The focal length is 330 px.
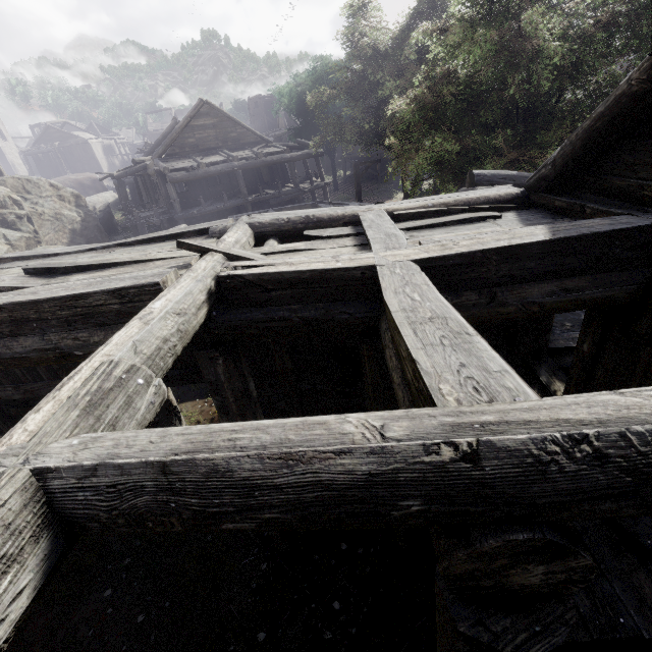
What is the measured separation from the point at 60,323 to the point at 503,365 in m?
4.16

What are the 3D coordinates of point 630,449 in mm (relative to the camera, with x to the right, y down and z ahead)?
(954, 388, 1022)

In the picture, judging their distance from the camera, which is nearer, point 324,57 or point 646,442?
point 646,442

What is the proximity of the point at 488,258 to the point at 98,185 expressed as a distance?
180 feet

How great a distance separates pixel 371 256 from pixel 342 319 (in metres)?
0.70

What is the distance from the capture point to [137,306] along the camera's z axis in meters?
3.41

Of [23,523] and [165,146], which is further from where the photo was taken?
[165,146]

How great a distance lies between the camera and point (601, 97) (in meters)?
11.0

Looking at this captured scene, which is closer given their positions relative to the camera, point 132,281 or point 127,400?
point 127,400

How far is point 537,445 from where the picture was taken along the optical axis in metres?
1.05

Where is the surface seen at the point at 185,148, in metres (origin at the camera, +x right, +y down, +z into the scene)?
(-9.49, -12.04, 22.08)

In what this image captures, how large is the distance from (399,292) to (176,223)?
78.4 feet

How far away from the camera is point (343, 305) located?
10.9 ft

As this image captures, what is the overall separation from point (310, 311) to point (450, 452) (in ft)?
7.92

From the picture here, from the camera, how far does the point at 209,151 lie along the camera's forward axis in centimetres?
2261

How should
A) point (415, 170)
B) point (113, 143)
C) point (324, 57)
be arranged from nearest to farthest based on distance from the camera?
point (415, 170)
point (324, 57)
point (113, 143)

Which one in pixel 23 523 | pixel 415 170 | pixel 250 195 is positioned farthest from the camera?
pixel 250 195

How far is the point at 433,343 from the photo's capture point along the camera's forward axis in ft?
5.57

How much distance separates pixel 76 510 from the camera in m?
1.26

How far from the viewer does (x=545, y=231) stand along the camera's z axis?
10.1 feet

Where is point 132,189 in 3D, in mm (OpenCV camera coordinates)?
(-23502, -16557, 39688)

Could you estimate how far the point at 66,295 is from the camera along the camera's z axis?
3.31 meters

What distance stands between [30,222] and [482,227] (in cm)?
2584
